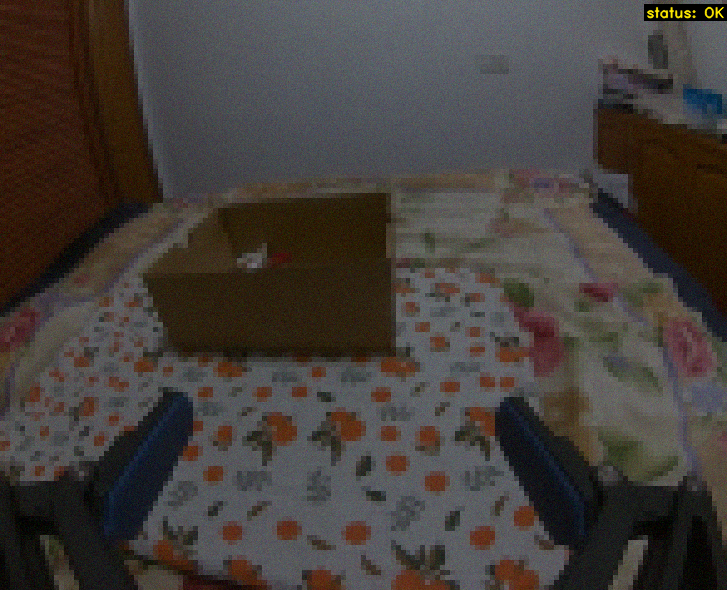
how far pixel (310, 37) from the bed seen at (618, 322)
1.81 m
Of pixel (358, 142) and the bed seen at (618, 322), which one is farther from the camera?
pixel (358, 142)
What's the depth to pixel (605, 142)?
1.48 m
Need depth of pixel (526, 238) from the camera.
0.70 m
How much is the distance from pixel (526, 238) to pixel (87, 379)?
0.83 m
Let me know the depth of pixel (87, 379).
0.40 m
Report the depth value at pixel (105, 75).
1.30 m
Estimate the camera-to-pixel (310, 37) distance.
1.48 m
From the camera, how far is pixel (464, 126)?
1.68 m
